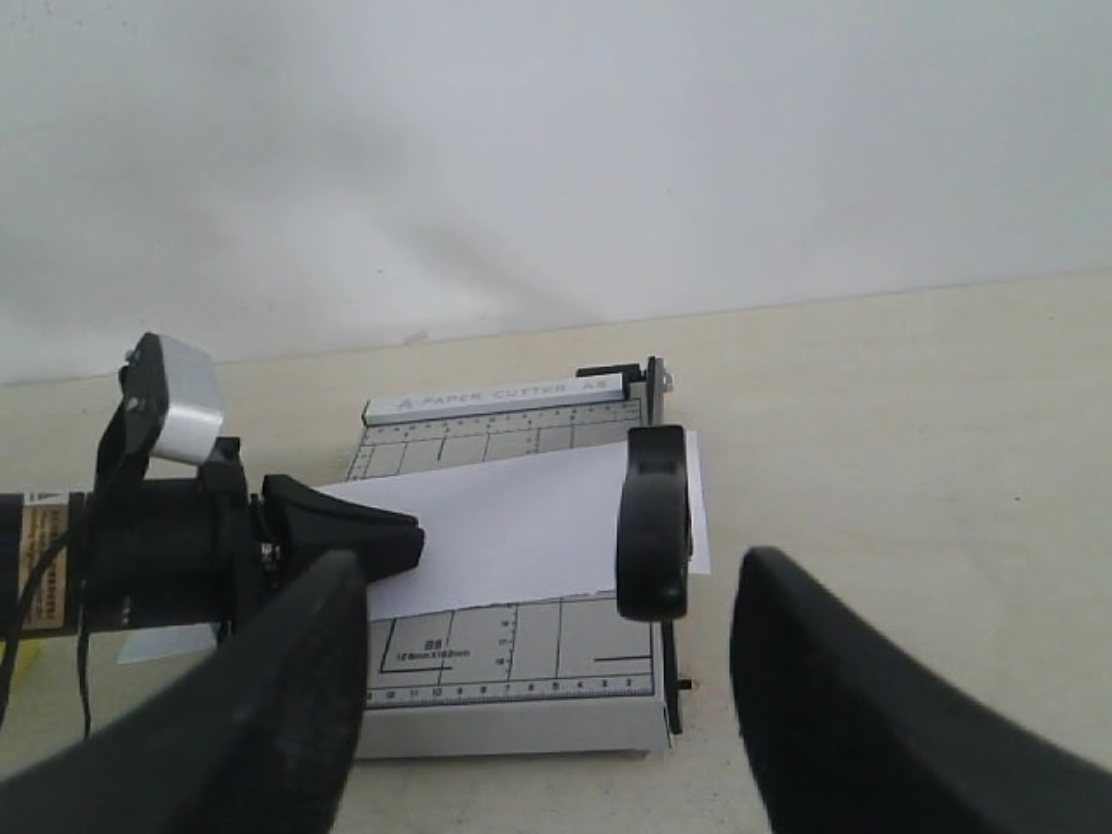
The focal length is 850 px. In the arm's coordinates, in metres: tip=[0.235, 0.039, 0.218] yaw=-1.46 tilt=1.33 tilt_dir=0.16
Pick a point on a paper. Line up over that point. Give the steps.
Paper: at (518, 529)
Where the gripper would land: below the picture
Gap right in the picture ≈ -0.052 m
Gap up in the picture ≈ 0.232 m
Picture right, in the arm's axes = (cos(yaw), sin(yaw)) = (cos(-1.46), sin(-1.46)) = (0.111, -0.994)
Picture up, in the arm's axes = (-sin(yaw), cos(yaw)) = (0.994, 0.111)
Move = gap right · picture right + gap up · picture up = -0.052 · (0.111, -0.994) + 0.232 · (0.994, 0.111) = (0.225, 0.077) m
Goal = tip + move = (0.235, 0.039) + (0.225, 0.077) = (0.460, 0.116) m
Distance to move = √(0.225² + 0.077²) = 0.238 m
Lined up before moving (within 0.02 m)? 0.238 ≥ 0.02, so no
